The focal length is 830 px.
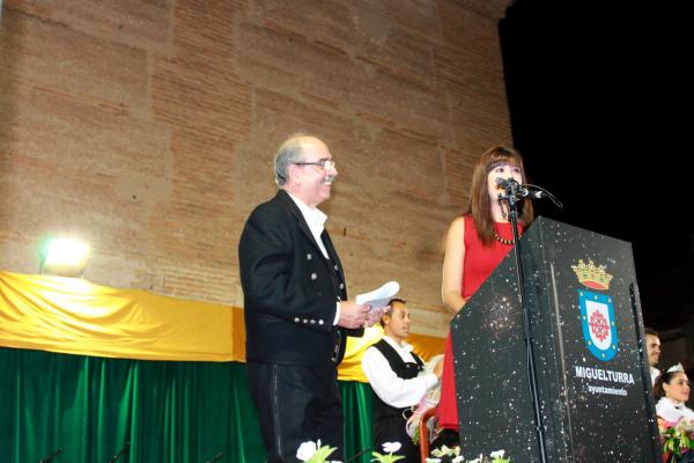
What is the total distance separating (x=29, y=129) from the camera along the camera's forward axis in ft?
25.0

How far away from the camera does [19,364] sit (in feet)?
21.2

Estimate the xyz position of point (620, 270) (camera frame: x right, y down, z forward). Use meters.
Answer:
(0.89, 0.13, 2.69)

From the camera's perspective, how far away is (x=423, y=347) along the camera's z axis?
9.07 metres

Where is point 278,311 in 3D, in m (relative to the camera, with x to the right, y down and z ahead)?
(-0.25, 0.29, 2.99)

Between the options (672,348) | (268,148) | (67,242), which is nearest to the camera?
(67,242)

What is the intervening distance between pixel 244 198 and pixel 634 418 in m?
6.62

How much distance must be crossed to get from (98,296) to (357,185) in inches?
147

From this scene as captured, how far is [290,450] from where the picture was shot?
285 centimetres

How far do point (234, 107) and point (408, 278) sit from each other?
9.32 feet

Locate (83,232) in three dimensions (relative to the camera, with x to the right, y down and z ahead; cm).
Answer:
(-242, 1, 761)

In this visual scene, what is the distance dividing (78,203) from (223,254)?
1528 mm

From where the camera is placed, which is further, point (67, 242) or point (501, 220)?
point (67, 242)

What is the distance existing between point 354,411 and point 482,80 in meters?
5.61

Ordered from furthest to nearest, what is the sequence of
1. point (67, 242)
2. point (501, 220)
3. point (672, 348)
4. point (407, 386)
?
1. point (672, 348)
2. point (67, 242)
3. point (407, 386)
4. point (501, 220)

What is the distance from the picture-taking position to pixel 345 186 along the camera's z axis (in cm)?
962

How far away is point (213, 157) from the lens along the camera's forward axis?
28.3 ft

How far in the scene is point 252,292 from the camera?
3.03 metres

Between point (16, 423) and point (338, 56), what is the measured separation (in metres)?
5.89

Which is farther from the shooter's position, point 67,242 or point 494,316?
point 67,242

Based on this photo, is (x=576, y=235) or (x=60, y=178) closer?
(x=576, y=235)

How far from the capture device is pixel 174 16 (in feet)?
29.4

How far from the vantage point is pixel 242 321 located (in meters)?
7.76
